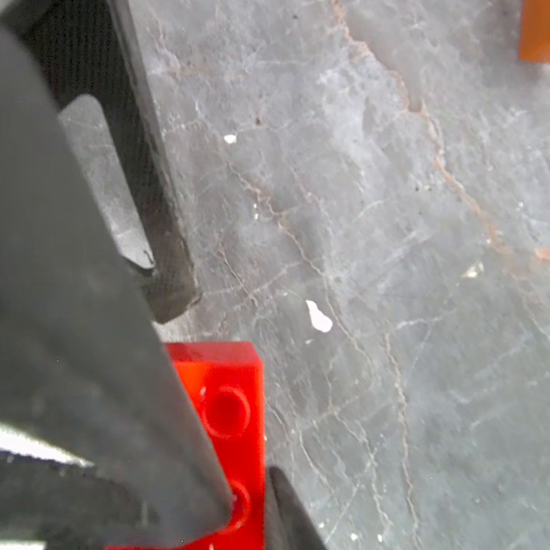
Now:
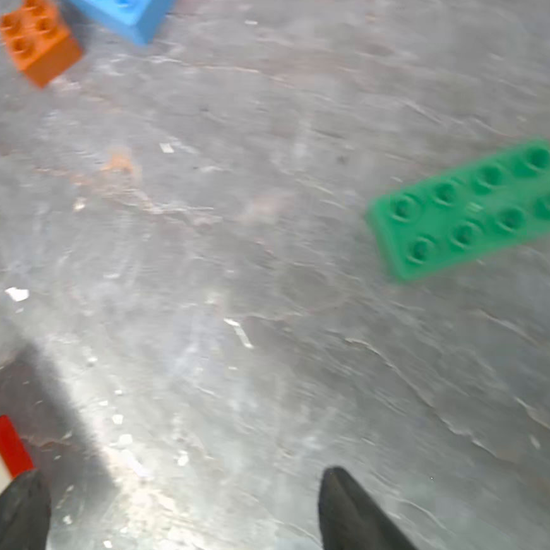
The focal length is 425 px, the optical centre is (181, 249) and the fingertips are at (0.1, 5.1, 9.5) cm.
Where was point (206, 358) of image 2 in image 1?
out of view
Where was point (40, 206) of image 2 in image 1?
[418, 227]
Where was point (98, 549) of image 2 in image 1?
out of view
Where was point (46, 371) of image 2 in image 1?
[301, 444]
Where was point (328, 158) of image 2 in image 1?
out of view
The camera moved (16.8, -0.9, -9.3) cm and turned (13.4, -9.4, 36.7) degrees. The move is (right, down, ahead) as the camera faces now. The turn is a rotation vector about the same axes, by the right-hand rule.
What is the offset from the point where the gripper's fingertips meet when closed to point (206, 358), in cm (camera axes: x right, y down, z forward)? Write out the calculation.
In image 1: out of view, so can't triangulate
Estimated depth ~ 19.4 cm
Right of the camera ~ 1.1 cm
Down from the camera ~ 4.6 cm
Offset = (right, down, depth) - fingertips = (1.1, 4.6, 19.4) - (0.1, 5.1, 9.5) = (1.0, -0.5, 9.9) cm
Would closing now pinch that exact spot? no
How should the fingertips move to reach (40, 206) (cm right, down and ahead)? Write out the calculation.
In image 1: (418, 227)
Lens distortion: small
With the camera's turn undone = (418, 227) rotated by (-13.4, 9.4, -36.7) degrees = (471, 151)
Parallax in x = 471 - 40 = 431 px
Pixels from centre = 471 - 181 = 290 px
Depth = (focal length * move right - pixels from centre * move ahead) / parallax = (425 * 16.8 - 290 * (-9.3)) / 431 = (7140 - (-2697)) / 431 = 9837 / 431 = 22.8 cm
Right of the camera ~ -7.6 cm
Down from the camera ~ -2.1 cm
Offset = (right, down, depth) - fingertips = (-7.6, -2.1, 22.8) - (0.1, 5.1, 9.5) = (-7.7, -7.2, 13.3) cm
Would closing now pinch that exact spot? no
